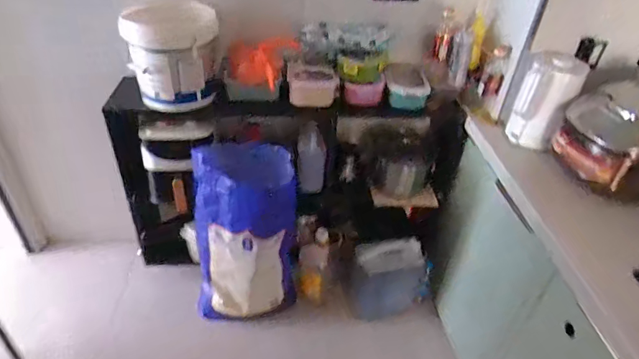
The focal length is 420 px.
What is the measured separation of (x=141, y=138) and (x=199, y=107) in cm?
20.9

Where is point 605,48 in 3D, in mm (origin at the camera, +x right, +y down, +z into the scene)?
(721, -329, 1065)

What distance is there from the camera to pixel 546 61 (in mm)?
1127

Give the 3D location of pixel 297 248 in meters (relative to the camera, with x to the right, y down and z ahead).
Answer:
(-0.083, 0.259, 1.582)

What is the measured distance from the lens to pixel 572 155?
1036mm

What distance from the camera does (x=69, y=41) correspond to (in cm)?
167.5

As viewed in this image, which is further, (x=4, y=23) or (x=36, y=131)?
(x=36, y=131)

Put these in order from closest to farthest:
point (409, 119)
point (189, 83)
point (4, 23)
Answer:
point (189, 83)
point (409, 119)
point (4, 23)

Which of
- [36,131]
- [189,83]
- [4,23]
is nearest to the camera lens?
[189,83]

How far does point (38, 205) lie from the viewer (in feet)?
5.99

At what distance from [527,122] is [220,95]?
91.8cm

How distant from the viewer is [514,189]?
1.05 meters

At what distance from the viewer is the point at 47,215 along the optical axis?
72.89 inches

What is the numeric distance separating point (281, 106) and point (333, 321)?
82.1 cm

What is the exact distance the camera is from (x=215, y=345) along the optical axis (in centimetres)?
173.1

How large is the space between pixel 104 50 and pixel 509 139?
5.206 ft

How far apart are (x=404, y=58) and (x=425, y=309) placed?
90.9 cm

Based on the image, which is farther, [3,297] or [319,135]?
[3,297]

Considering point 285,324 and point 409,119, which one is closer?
point 409,119

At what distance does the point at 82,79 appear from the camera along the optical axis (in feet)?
5.78

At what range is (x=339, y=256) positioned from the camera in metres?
1.55

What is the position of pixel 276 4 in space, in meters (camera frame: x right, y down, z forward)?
(-0.145, -0.591, 1.423)

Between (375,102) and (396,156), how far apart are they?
21.0 cm
